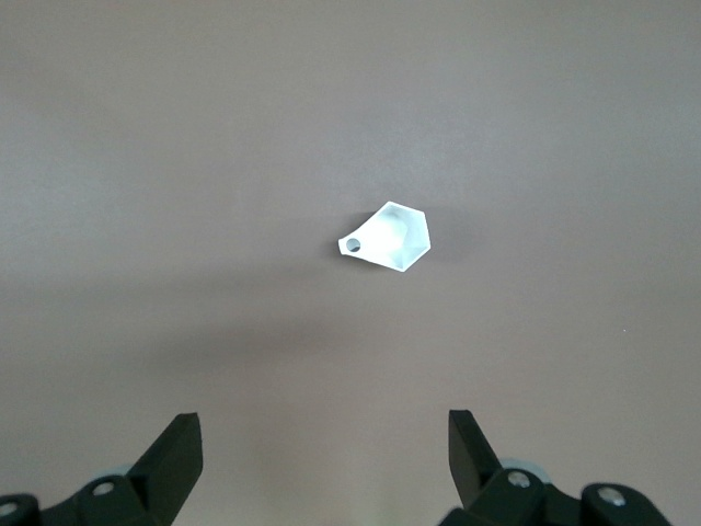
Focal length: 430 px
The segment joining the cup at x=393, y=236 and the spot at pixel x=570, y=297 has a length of 28.0cm.
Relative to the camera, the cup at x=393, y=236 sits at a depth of 59.3cm.
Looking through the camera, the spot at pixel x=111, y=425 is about 64.7cm away.
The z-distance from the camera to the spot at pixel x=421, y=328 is 62.9cm.
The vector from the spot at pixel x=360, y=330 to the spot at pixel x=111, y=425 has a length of 41.3cm.
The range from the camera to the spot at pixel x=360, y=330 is 62.9cm.
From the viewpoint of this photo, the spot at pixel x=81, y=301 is 61.8cm away.
